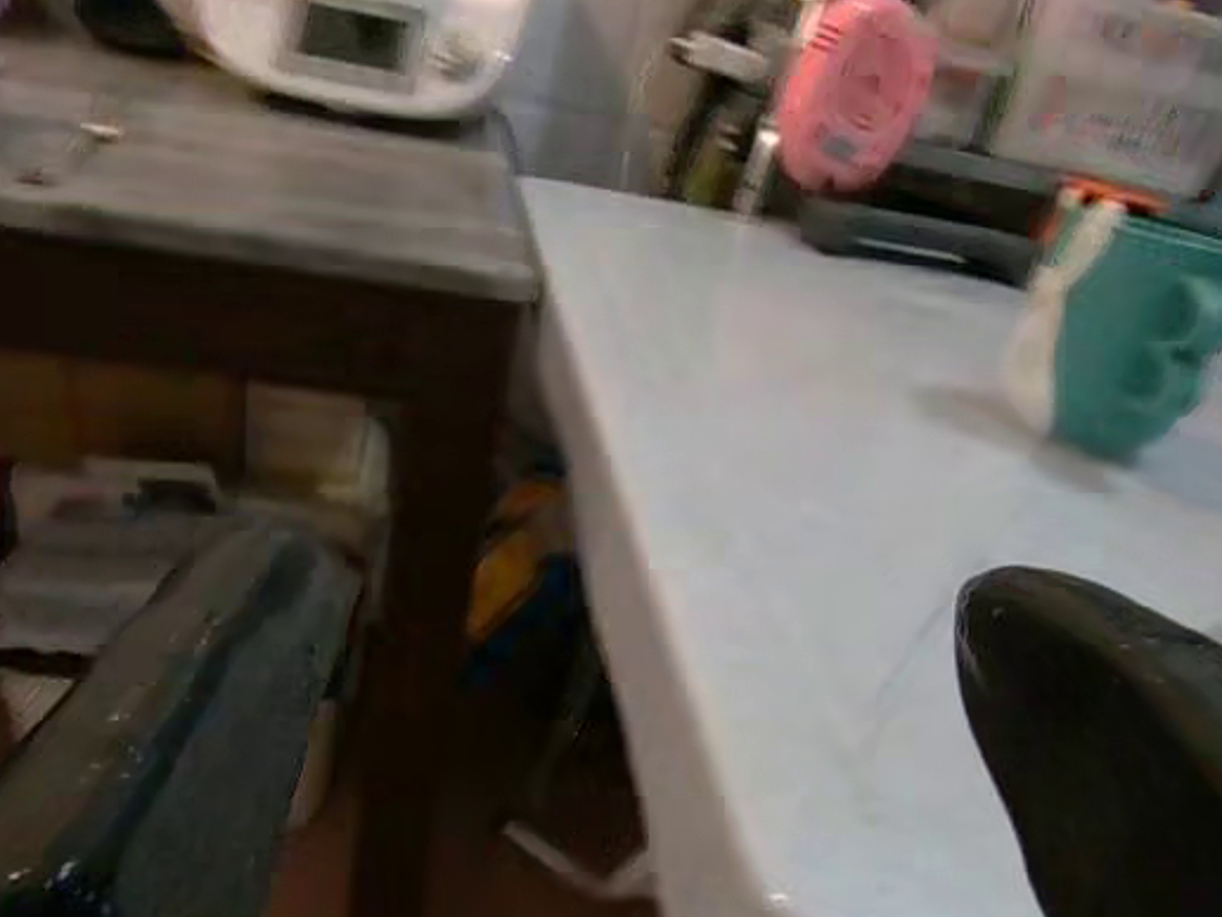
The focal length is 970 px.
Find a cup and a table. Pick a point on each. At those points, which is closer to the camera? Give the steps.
Cup: at (1142, 328), depth ≈ 38.0 cm
Table: at (813, 510), depth ≈ 32.5 cm
Depths: 32.5 < 38.0
Answer: table
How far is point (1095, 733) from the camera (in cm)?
7.8
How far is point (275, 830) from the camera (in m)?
0.084
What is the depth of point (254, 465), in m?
1.101
